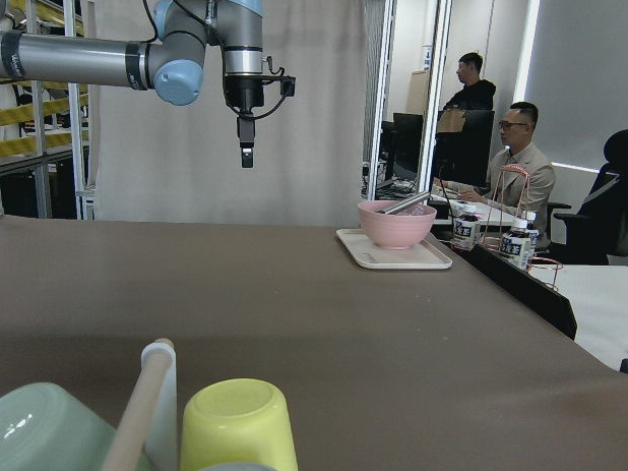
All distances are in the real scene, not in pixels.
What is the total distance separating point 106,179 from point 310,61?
3.021 ft

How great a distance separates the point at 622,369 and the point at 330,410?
16.82 inches

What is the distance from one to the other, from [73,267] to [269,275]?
15.13 inches

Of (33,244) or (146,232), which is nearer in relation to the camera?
(33,244)

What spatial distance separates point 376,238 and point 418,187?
29.7 cm

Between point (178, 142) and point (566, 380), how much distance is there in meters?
1.600

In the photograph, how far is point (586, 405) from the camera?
1.824ft

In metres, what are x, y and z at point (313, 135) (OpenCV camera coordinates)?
(-0.002, -0.405, 1.911)

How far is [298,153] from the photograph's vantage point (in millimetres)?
1915

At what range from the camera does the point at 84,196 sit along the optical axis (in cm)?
185.7

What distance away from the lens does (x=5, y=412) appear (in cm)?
24.1

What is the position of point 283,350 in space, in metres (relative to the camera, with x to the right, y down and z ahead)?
(-0.043, 0.159, 0.649)

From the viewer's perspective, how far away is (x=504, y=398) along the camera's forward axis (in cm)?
56.2

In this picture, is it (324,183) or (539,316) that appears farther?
(324,183)

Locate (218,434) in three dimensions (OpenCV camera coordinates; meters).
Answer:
(-0.049, 0.103, 0.244)

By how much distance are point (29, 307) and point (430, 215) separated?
848mm

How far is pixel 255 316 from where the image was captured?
2.463 feet

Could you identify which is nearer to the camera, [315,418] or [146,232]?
[315,418]

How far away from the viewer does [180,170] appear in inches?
73.23

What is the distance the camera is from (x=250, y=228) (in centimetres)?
130.9

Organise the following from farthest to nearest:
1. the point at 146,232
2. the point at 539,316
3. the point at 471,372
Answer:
the point at 146,232, the point at 539,316, the point at 471,372

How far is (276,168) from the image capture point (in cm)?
191.4

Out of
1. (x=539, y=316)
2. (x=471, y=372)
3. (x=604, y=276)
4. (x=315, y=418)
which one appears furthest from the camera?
(x=604, y=276)
